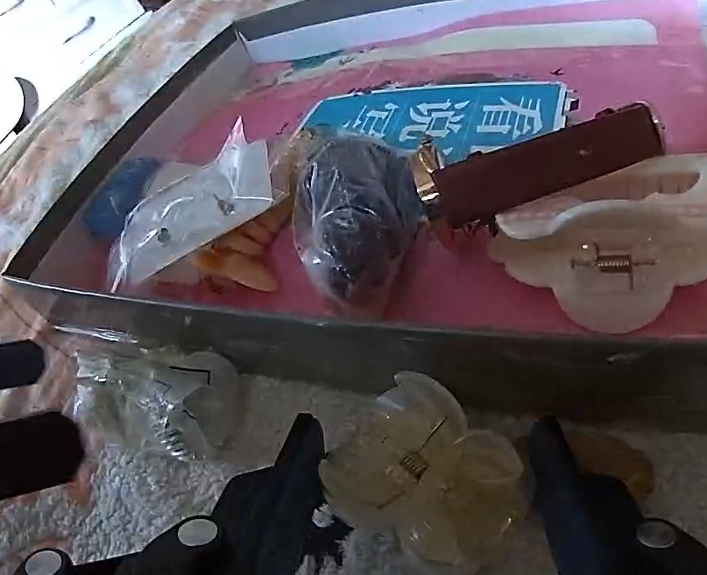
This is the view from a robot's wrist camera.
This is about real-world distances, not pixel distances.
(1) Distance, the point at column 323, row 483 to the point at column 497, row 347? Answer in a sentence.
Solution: The point at column 497, row 347 lies at a distance from the point at column 323, row 483 of about 48 millimetres.
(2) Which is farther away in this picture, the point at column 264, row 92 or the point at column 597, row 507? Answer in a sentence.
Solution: When the point at column 264, row 92 and the point at column 597, row 507 are compared by camera distance, the farther is the point at column 264, row 92.
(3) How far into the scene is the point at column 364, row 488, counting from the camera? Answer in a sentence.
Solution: From the viewpoint of this photo, the point at column 364, row 488 is 107 millimetres away.
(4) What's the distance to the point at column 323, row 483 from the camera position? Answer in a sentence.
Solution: Relative to the camera, the point at column 323, row 483 sits at a depth of 112 millimetres.
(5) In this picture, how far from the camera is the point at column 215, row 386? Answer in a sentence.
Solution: The estimated depth of the point at column 215, row 386 from the camera is 155 millimetres.
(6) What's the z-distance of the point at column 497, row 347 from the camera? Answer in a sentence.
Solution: The distance from the camera to the point at column 497, row 347 is 102 millimetres.
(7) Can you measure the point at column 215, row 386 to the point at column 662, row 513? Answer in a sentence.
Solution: The actual distance between the point at column 215, row 386 and the point at column 662, row 513 is close to 124 millimetres.
